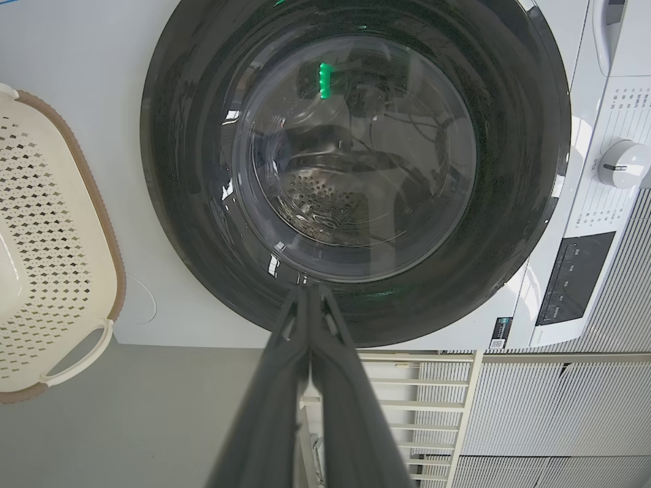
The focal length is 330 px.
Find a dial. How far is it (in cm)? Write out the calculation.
Pixel: (625, 163)
Edge pixels: (617, 187), (632, 141)
Apparent size = sqrt((632 - 617)**2 + (187 - 141)**2) = 48 px
True size ~ 4.9 cm
Depth = focal length * true size / apparent size = 330 * 4.9 / 48 = 33.7 cm
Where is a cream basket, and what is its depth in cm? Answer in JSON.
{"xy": [4, 266], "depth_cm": 40.4}
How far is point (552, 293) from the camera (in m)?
0.42
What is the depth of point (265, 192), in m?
0.41
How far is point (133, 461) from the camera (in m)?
0.61
